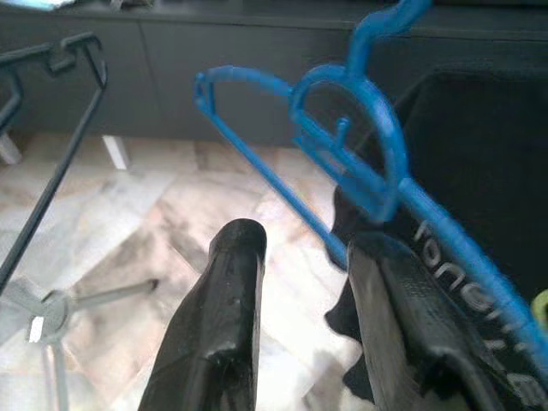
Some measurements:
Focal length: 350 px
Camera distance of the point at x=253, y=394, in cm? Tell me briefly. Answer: Maybe 6.2 centimeters.
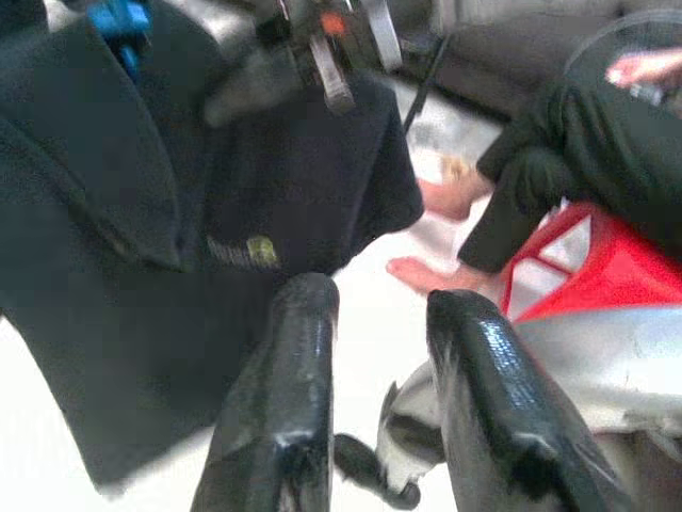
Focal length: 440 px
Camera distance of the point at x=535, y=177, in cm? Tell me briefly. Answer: Maybe 85.3 centimeters.
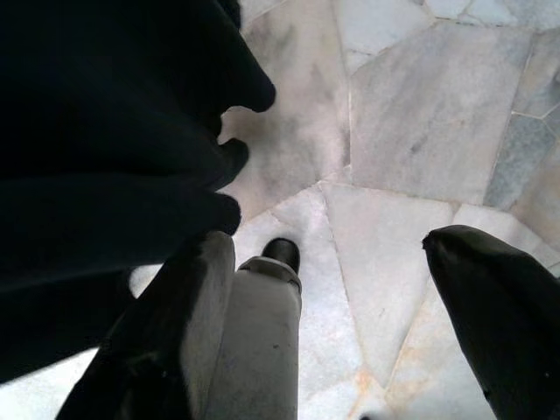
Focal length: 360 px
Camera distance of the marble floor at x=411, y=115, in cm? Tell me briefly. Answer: Maybe 59.3 centimeters.
